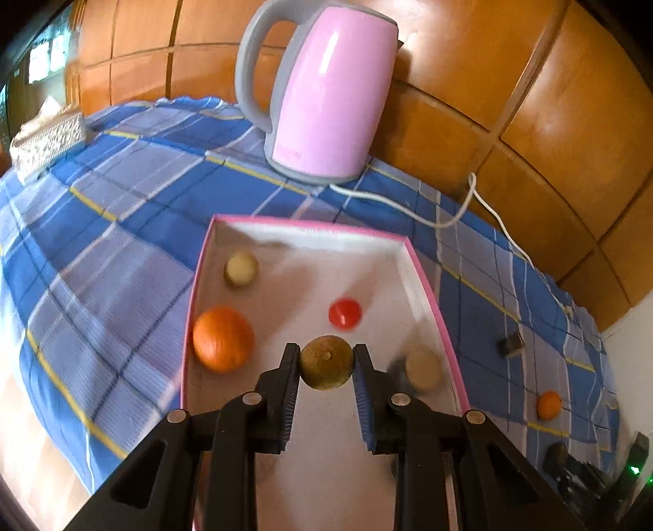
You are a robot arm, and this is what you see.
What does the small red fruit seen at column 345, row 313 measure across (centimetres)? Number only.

2.5

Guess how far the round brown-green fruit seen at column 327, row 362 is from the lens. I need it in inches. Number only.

4.0

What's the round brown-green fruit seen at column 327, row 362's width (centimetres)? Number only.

2.3

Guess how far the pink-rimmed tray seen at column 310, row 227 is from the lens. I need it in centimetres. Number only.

21.7

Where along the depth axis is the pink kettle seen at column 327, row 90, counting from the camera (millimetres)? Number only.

210

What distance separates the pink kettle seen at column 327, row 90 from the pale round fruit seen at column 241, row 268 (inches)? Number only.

8.2

